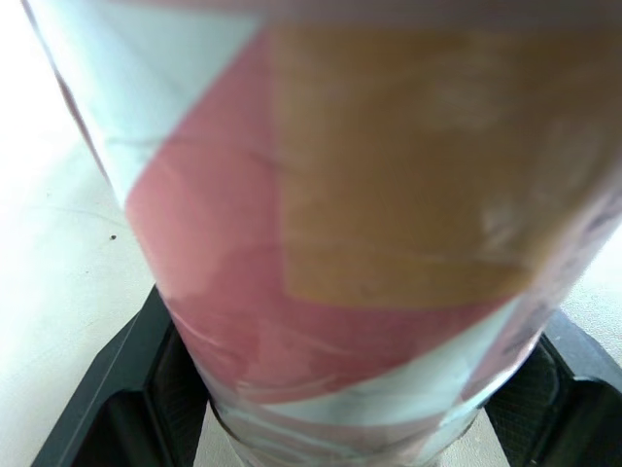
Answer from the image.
Does the point at (x=128, y=367) lie beyond 5 cm of the camera? Answer: yes
Estimate depth: the point at (x=582, y=341). In cm, please. Digits only. Answer: 6.2
Out of the point at (x=475, y=37) and the point at (x=21, y=320), which one is the farther away? Answer: point at (x=21, y=320)
Tell me how far into the scene the point at (x=281, y=134) sits, measured from the camera. In cm, please. Digits only. Answer: 3.8
Can you measure the point at (x=475, y=37) to the point at (x=21, y=320) in cm? Digits only. Answer: 13.5
Work out how far the point at (x=362, y=63) is from the camera's viewpoint. In cm, please. Digits only. Answer: 3.5
Can you tell how far the point at (x=380, y=186) is from the camera in cm? Digits only. Answer: 3.9
